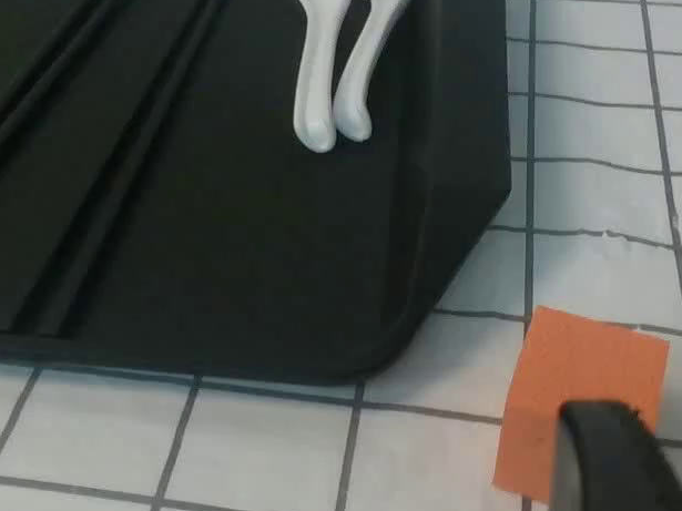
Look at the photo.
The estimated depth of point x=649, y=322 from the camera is 332 mm.
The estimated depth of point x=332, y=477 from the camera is 285 mm.
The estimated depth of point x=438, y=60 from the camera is 363 mm.
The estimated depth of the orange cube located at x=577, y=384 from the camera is 265 mm.
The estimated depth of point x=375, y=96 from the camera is 408 mm.
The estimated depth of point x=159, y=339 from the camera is 322 mm.
